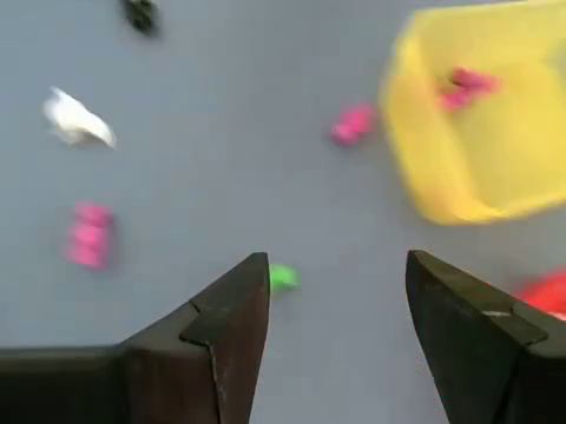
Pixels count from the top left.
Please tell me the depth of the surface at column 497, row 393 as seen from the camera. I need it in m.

The camera is 0.065 meters from the surface at column 497, row 393.

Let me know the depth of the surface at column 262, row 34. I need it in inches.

Somewhere near 10.8 inches.

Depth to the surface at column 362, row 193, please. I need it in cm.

Around 25.7 centimeters.

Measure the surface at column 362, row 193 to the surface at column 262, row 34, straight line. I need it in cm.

Straight line: 13.3 centimeters.

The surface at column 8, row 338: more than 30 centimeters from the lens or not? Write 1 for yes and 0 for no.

0

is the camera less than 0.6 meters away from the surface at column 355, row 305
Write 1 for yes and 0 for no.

1

